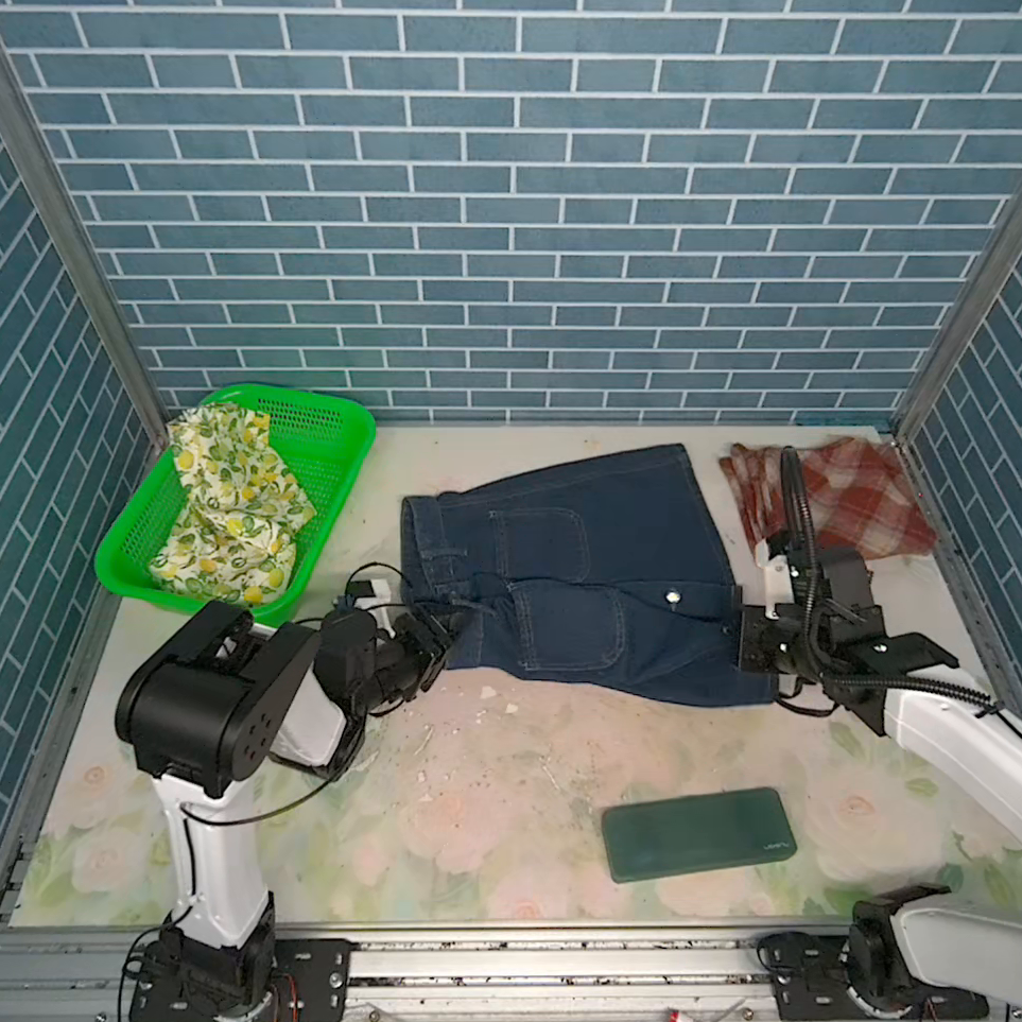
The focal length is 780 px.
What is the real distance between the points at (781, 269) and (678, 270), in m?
0.14
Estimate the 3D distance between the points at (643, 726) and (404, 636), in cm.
30.5
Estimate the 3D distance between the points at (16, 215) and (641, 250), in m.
0.77
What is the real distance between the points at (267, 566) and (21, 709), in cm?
32.0
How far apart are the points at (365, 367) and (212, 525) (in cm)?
32.8
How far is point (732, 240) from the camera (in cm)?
102.7
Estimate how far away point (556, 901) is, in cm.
80.4
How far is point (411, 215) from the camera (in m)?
1.00
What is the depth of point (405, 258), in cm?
104.9
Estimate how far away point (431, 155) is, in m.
0.94
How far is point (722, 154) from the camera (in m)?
0.94
